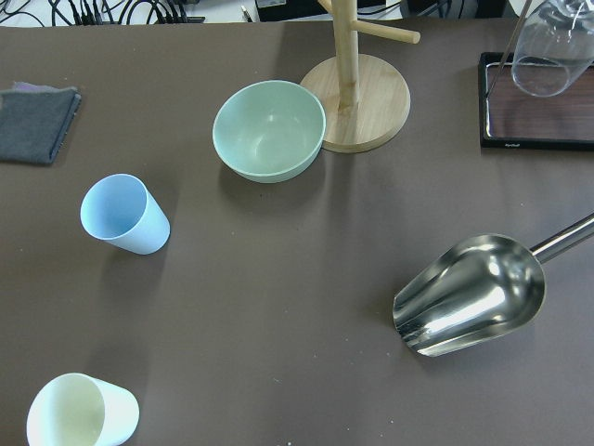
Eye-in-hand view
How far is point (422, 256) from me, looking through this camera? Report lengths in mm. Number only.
471
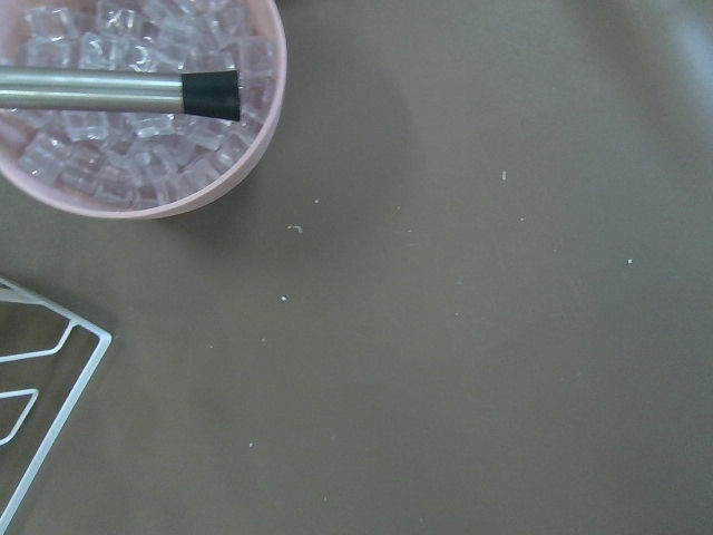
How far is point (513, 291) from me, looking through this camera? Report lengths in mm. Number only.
373
